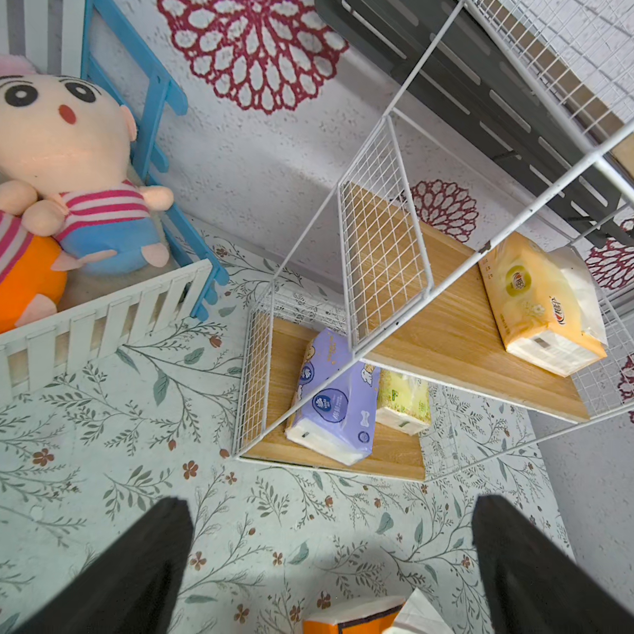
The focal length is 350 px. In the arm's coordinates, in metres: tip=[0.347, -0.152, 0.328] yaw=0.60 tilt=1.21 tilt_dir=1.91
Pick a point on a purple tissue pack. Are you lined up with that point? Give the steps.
Purple tissue pack: at (332, 426)
Going straight down, the gripper lands at: (134, 579)
Gap right in the picture ≈ 0.157 m
Gap up in the picture ≈ 0.140 m
Picture right, in the arm's axes = (cos(yaw), sin(yaw)) = (cos(0.60), sin(0.60)) = (0.825, 0.565)
Picture up, in the arm's axes = (-sin(yaw), cos(yaw)) = (-0.565, 0.825)
Move = gap right × picture right + gap up × picture up = 0.157 × (0.825, 0.565) + 0.140 × (-0.565, 0.825) = (0.050, 0.204) m
Target = tip + move = (0.347, -0.152) + (0.050, 0.204) = (0.397, 0.052) m
Length of the move = √(0.050² + 0.204²) = 0.210 m
Lined up (within 0.02 m)? 0.210 ≥ 0.02, so no
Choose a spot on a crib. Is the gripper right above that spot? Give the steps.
Crib: at (22, 357)
Going straight down, the gripper lands at: (134, 579)
Gap right in the picture ≈ -0.136 m
Gap up in the picture ≈ 0.132 m
Picture right, in the arm's axes = (cos(yaw), sin(yaw)) = (cos(0.60), sin(0.60)) = (0.825, 0.565)
Picture up, in the arm's axes = (-sin(yaw), cos(yaw)) = (-0.565, 0.825)
Move = gap right × picture right + gap up × picture up = -0.136 × (0.825, 0.565) + 0.132 × (-0.565, 0.825) = (-0.187, 0.032) m
Target = tip + move = (0.347, -0.152) + (-0.187, 0.032) = (0.160, -0.120) m
Length of the move = √((-0.187)² + 0.032²) = 0.190 m
Lined up (within 0.02 m)? 0.190 ≥ 0.02, so no
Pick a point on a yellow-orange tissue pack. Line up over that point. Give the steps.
Yellow-orange tissue pack: at (540, 287)
Going straight down, the gripper lands at: (134, 579)
Gap right in the picture ≈ 0.246 m
Gap up in the picture ≈ 0.211 m
Picture right, in the arm's axes = (cos(yaw), sin(yaw)) = (cos(0.60), sin(0.60)) = (0.825, 0.565)
Picture up, in the arm's axes = (-sin(yaw), cos(yaw)) = (-0.565, 0.825)
Move = gap right × picture right + gap up × picture up = 0.246 × (0.825, 0.565) + 0.211 × (-0.565, 0.825) = (0.084, 0.313) m
Target = tip + move = (0.347, -0.152) + (0.084, 0.313) = (0.431, 0.161) m
Length of the move = √(0.084² + 0.313²) = 0.324 m
Lined up before the move (within 0.02 m)? 0.324 ≥ 0.02, so no
